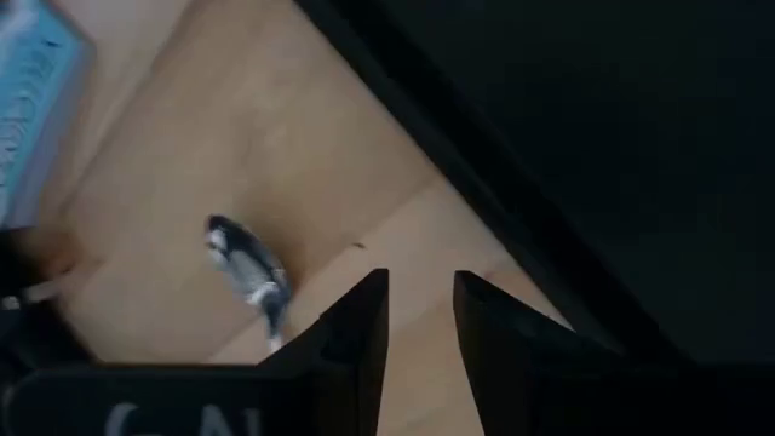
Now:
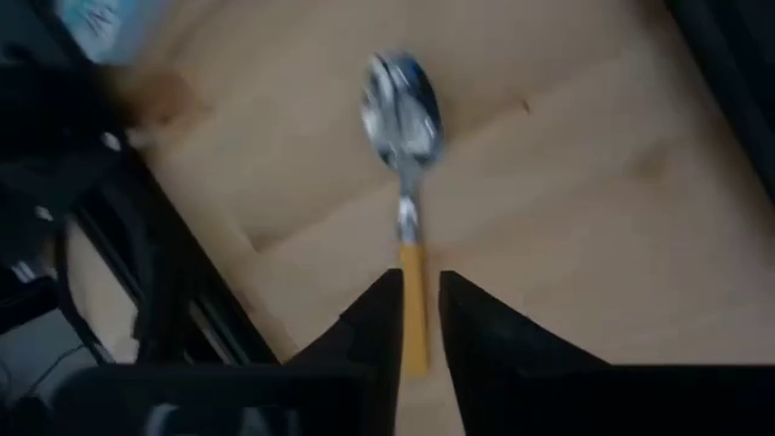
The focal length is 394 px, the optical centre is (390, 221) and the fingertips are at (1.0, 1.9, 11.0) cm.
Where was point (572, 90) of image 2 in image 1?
[394, 227]
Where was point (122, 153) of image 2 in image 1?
[23, 310]
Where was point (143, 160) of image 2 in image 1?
[53, 308]
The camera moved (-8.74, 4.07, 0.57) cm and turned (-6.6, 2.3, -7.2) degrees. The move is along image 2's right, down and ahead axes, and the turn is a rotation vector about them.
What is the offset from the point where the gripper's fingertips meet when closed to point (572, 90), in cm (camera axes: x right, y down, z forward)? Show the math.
Match in image 1: (394, 227)
Lens distortion: small
Without the rotation = (394, 227) rotated by (6.6, -2.3, 7.2) degrees = (380, 181)
Disparity in x = 380 - 572 = -192 px
Pixels from centre = 380 - 390 = -10 px
Depth = (focal length * move right - pixels from centre * move ahead) / disparity = (394 * (-8.74) - (-10) * 0.57) / (-192) = (-3443.56 - (-5.7)) / (-192) = -3437.86 / (-192) = 17.9 cm
Right of the camera = (x - centre x) * depth / focal length = (572 - 390) * 17.9 / 394 = 8.3 cm
Down from the camera = (y - centre y) * depth / focal length = (90 - 221) * 17.9 / 394 = -6.0 cm
From the fingertips = (right, down, depth) - fingertips = (8.3, -6.0, 17.9) - (1.0, 1.9, 11.0) = (7.3, -7.9, 6.9) cm
Between the fingers? no
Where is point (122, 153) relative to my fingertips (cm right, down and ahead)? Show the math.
Match in image 1: (23, 310)
Lens distortion: small
Without the rotation = (23, 310) rotated by (6.6, -2.3, 7.2) degrees = (-8, 217)
Disparity in x = -8 - 122 = -130 px
Pixels from centre = -8 - 390 = -398 px
Depth = (focal length * move right - pixels from centre * move ahead) / disparity = (394 * (-8.74) - (-398) * 0.57) / (-130) = (-3443.56 - (-226.86)) / (-130) = -3216.7 / (-130) = 24.7 cm
Right of the camera: about -17.0 cm
Down from the camera: about -4.4 cm
From the fingertips = (right, down, depth) - fingertips = (-17.0, -4.4, 24.7) - (1.0, 1.9, 11.0) = (-18.0, -6.3, 13.7) cm
Between the fingers? no
